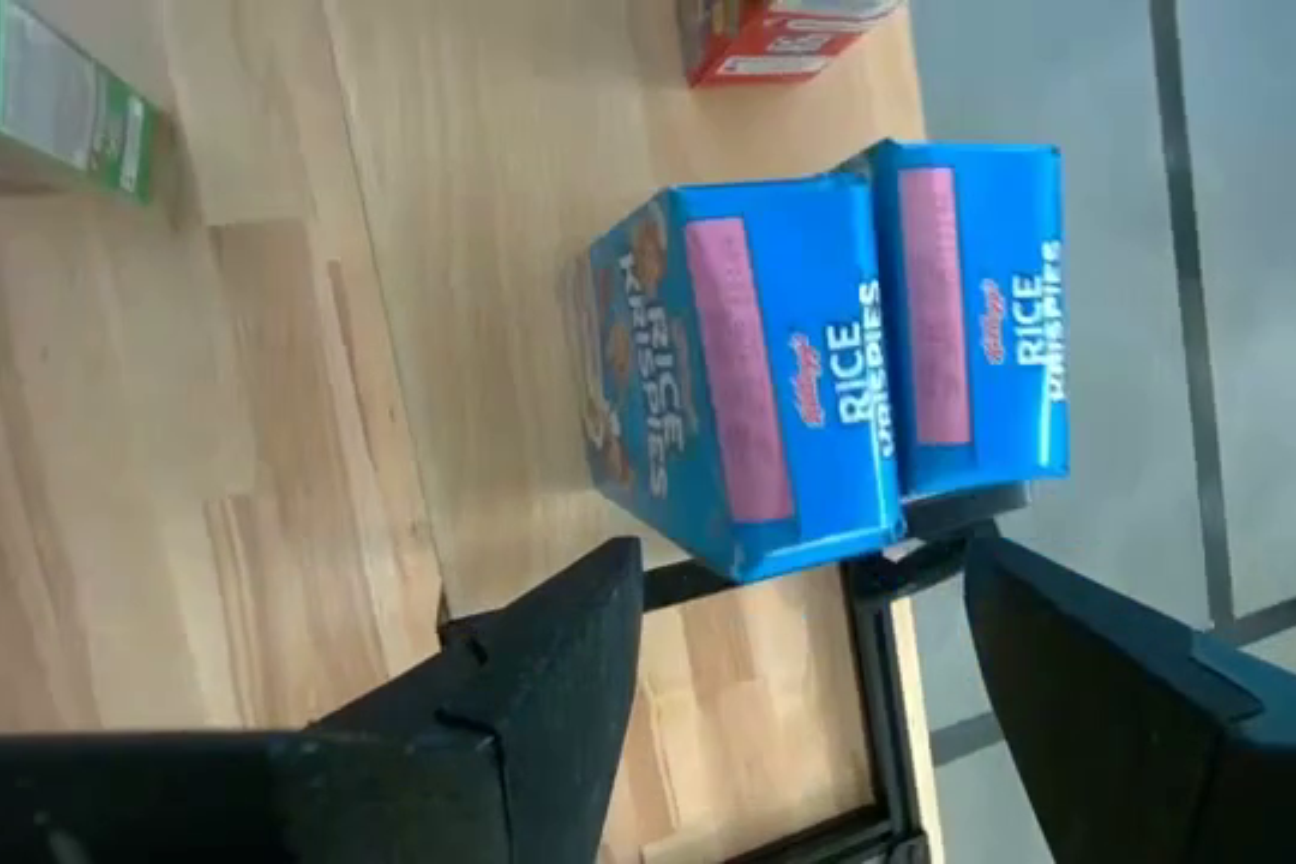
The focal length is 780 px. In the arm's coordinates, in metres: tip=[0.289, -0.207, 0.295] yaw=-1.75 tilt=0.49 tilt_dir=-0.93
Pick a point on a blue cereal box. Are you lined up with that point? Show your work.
Blue cereal box: at (738, 421)
Where the gripper would land: (735, 535)
Error right in the image ≈ -0.001 m
Error up in the image ≈ 0.021 m
Image right, in the arm's axes = (cos(yaw), sin(yaw)) = (cos(-1.75), sin(-1.75)) = (-0.178, -0.984)
Image up, in the arm's axes = (-sin(yaw), cos(yaw)) = (0.984, -0.178)
Move = error right × image right + error up × image up = -0.001 × (-0.178, -0.984) + 0.021 × (0.984, -0.178) = (0.021, -0.003) m
Target = tip + move = (0.289, -0.207) + (0.021, -0.003) = (0.310, -0.210) m
Distance to move = √(0.021² + (-0.003)²) = 0.021 m
Lined up (within 0.02 m)? 0.021 ≥ 0.02, so no
